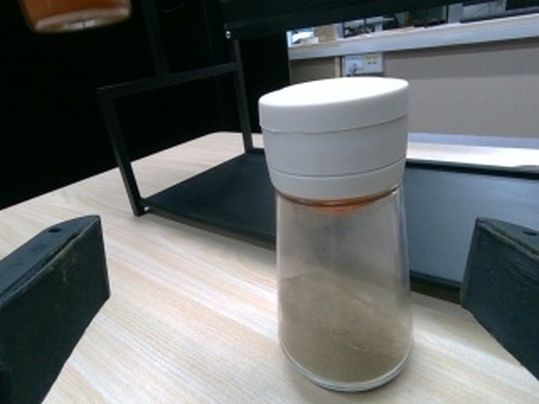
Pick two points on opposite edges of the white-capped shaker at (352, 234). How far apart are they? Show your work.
Real size ≈ 5.5 cm
Opposite edges: (276, 236), (404, 233)
Apparent size = sqrt((404 - 276)^2 + (236 - 233)^2) = 128 px
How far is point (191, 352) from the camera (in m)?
0.204
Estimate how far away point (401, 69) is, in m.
1.523
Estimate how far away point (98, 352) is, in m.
0.214
